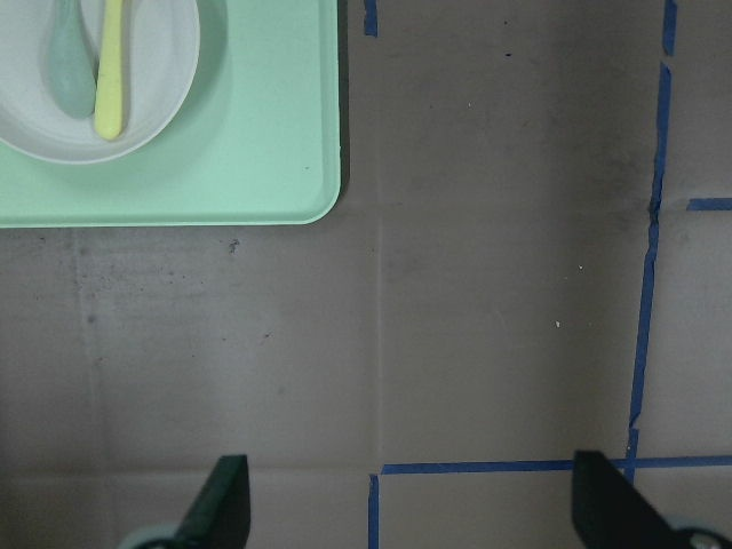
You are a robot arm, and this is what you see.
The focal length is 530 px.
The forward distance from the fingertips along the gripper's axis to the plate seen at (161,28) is 10 inches.
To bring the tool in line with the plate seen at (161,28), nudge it left.
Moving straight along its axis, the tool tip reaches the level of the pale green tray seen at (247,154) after 11 inches.
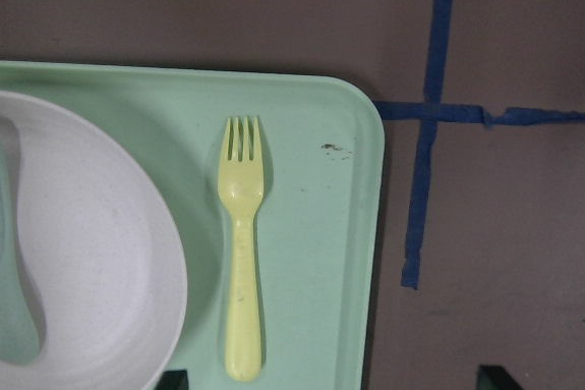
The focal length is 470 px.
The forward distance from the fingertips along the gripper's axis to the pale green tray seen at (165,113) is 4 inches.
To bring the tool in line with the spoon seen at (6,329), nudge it left.
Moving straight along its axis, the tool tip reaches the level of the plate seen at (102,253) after 5 inches.
